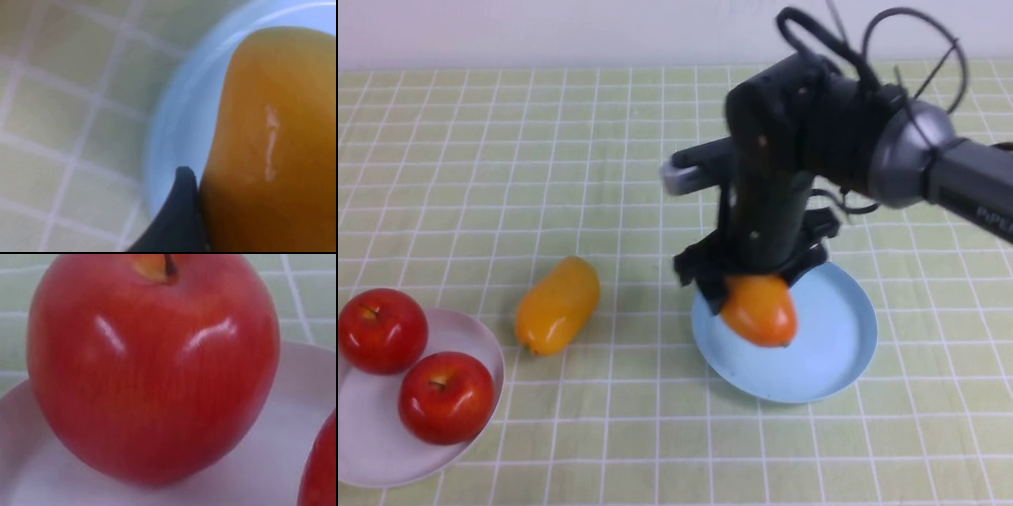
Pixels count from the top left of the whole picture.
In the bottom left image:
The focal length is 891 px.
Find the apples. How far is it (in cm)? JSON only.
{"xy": [153, 352], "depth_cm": 25.4}
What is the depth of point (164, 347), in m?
0.253
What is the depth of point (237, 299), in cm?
26.2
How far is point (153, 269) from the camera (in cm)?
27.1
